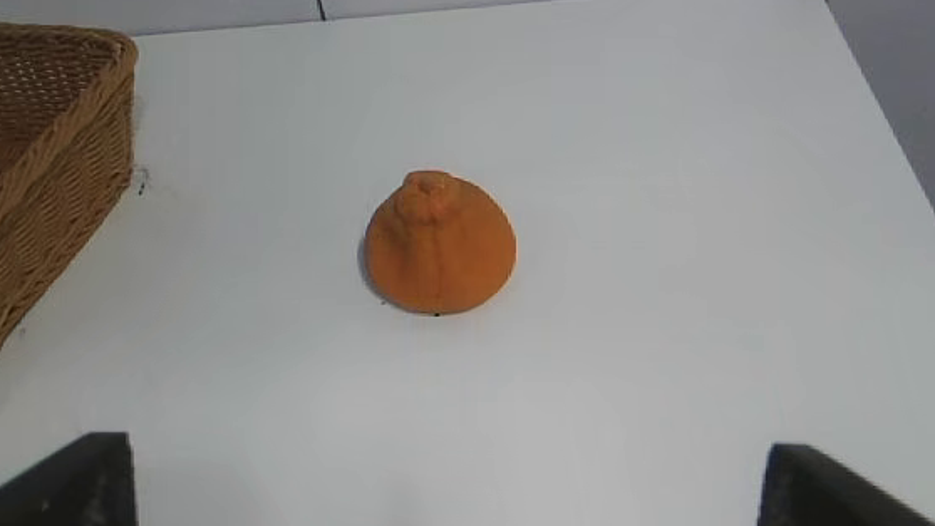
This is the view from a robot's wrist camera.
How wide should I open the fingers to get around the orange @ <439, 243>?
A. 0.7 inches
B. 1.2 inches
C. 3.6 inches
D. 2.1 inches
C

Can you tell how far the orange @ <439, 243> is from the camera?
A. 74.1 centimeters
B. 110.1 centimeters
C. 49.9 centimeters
C

